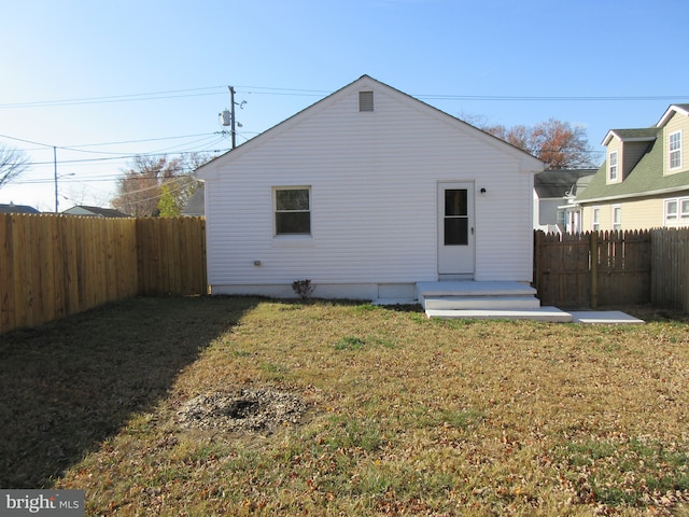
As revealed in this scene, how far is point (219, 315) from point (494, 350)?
4996mm

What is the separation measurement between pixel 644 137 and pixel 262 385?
18278mm

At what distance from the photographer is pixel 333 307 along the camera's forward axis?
31.4 feet

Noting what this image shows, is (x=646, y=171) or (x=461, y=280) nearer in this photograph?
(x=461, y=280)

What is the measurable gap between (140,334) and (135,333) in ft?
0.39

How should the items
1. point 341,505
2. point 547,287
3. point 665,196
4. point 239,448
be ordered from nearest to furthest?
point 341,505 → point 239,448 → point 547,287 → point 665,196

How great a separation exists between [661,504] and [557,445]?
78 centimetres

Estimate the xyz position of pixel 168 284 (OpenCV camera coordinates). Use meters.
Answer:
(-4.34, 0.65, 11.62)

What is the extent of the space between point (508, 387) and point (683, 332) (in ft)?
14.5

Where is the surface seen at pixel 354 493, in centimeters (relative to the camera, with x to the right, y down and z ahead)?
(6, 146, 292)

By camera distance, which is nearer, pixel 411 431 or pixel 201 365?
pixel 411 431

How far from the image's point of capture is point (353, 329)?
762 cm

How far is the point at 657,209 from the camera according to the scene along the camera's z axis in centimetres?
1594

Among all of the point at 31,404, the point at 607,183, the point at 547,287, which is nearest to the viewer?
the point at 31,404

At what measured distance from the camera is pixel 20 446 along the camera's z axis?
3.48 meters

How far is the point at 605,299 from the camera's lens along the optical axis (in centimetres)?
1012

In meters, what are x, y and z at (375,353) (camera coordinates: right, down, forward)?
(0.40, 1.23, 6.09)

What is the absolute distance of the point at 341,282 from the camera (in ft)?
35.4

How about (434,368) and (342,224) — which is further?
(342,224)

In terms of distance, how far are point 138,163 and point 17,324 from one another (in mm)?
49329

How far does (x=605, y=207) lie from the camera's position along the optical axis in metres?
19.5

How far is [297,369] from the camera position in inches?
212

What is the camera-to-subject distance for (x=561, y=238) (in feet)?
33.7
